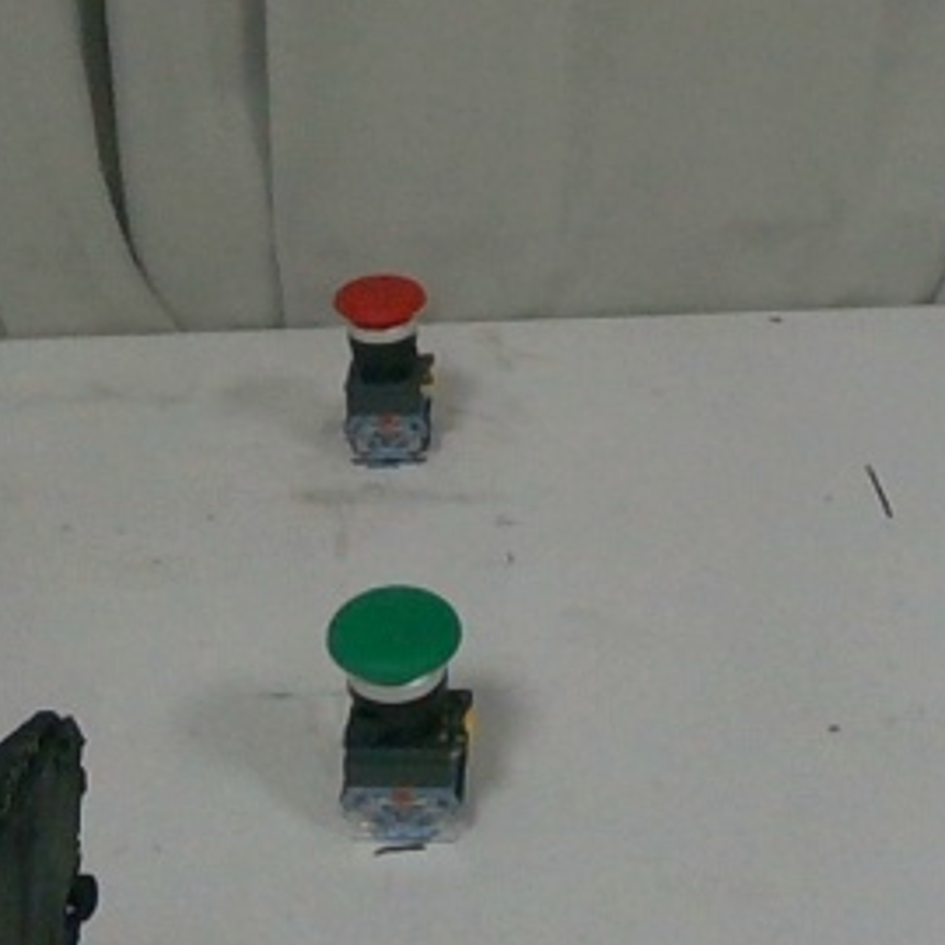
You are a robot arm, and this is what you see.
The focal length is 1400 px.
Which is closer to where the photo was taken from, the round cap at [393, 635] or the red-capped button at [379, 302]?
Going with the round cap.

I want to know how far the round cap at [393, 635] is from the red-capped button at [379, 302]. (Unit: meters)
Estimated: 0.215 meters.

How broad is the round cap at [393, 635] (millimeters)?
35 millimeters

